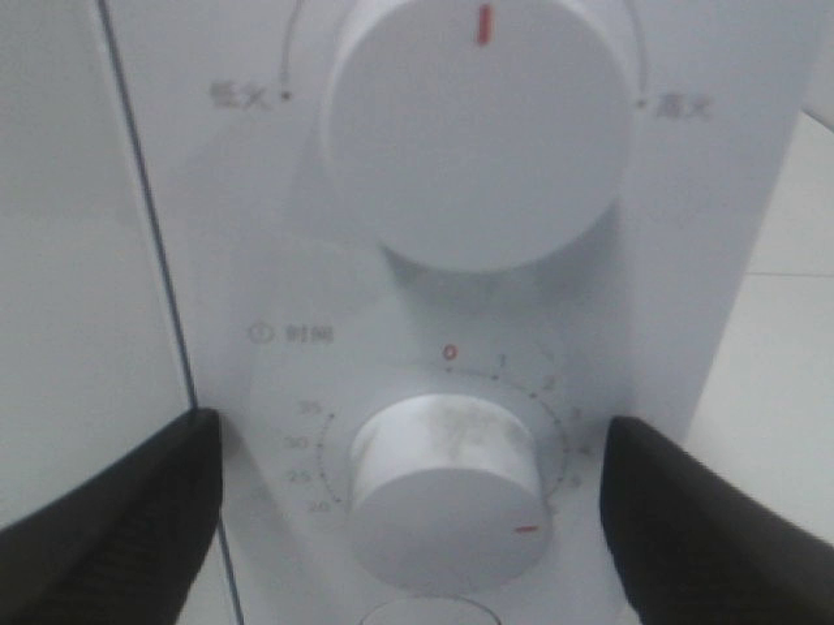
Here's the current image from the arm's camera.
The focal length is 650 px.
Operator: how far is the timer knob at (450, 517) away from the gripper tips
Robot: Around 1.4 centimeters.
